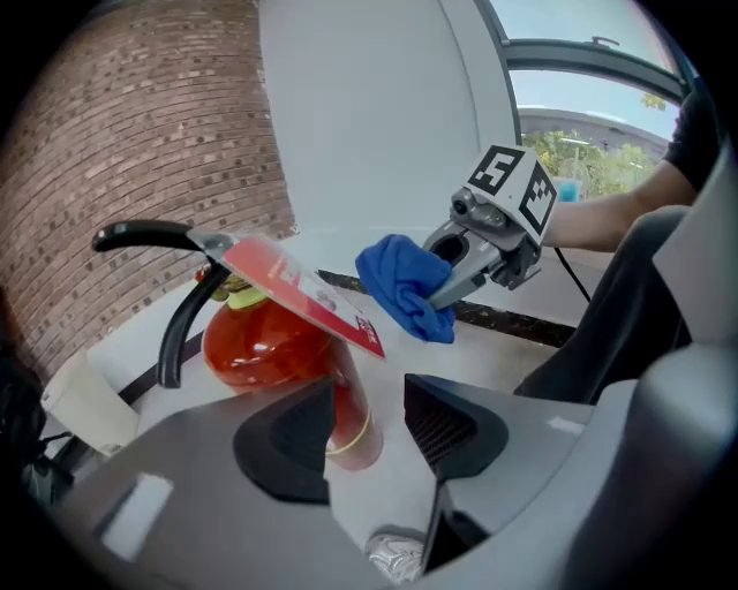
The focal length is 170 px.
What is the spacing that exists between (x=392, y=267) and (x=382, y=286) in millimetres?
19

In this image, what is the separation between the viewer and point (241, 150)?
0.674m

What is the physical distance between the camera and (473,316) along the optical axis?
0.579 meters

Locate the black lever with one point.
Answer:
(151, 236)

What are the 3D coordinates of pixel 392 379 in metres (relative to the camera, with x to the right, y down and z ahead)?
(0.073, 0.260, 0.477)

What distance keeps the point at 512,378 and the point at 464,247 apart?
487 millimetres

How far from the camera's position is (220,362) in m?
0.100

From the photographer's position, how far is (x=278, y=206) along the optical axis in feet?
3.093

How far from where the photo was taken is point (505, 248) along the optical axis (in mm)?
130

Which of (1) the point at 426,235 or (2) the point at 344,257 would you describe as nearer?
(1) the point at 426,235

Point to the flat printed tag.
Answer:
(306, 294)

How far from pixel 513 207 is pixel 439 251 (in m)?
0.103

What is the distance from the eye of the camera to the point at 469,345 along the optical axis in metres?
0.523

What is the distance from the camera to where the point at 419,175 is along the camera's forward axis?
48.7 cm

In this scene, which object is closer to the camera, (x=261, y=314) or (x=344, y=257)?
(x=261, y=314)

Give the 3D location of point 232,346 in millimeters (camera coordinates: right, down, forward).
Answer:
(-98, 40, 104)

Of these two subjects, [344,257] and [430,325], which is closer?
[430,325]

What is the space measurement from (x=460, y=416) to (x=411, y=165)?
2.100 ft

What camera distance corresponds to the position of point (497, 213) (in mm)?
134
